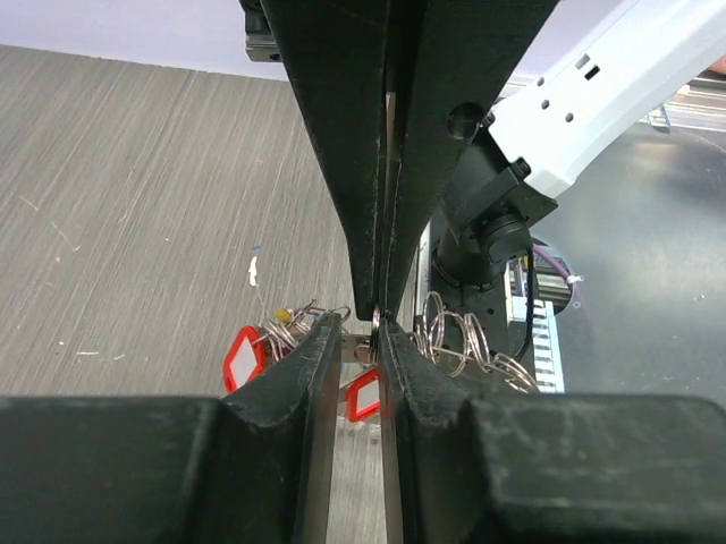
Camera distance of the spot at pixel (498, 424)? 3.3 centimetres
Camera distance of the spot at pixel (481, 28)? 7.6 centimetres
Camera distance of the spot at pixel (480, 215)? 29.9 centimetres
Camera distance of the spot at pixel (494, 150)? 30.1 centimetres
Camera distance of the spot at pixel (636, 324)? 40.8 centimetres
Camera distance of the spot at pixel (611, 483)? 3.1 centimetres
